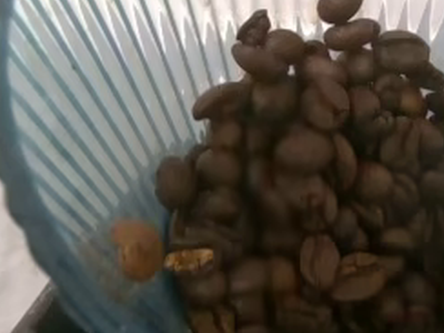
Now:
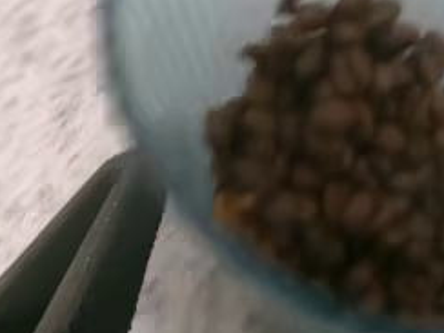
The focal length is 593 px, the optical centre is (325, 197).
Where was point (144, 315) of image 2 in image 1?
hidden
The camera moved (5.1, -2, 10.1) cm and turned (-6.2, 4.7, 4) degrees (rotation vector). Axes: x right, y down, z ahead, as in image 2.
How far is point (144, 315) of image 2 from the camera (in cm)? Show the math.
Match in image 1: hidden, so can't triangulate
Depth: about 16.0 cm
